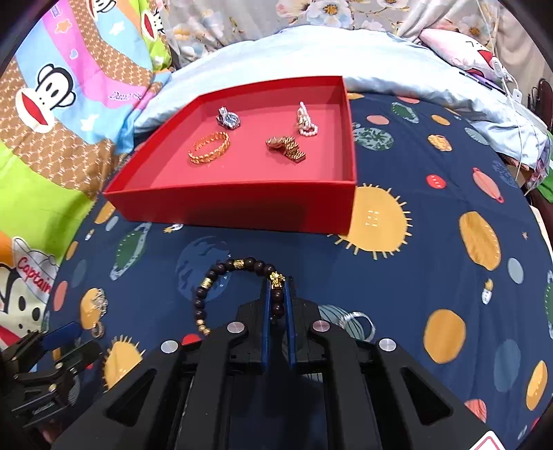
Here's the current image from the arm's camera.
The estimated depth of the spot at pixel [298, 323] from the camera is 7.9 cm.
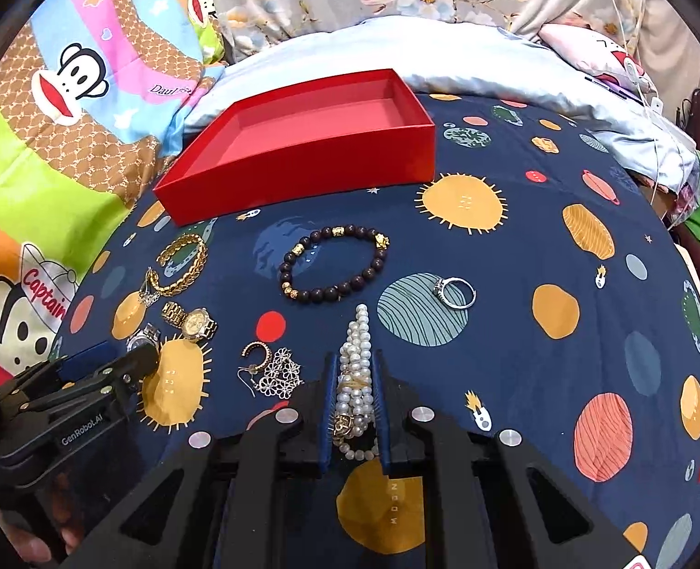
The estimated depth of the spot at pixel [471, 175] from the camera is 21.1 cm.
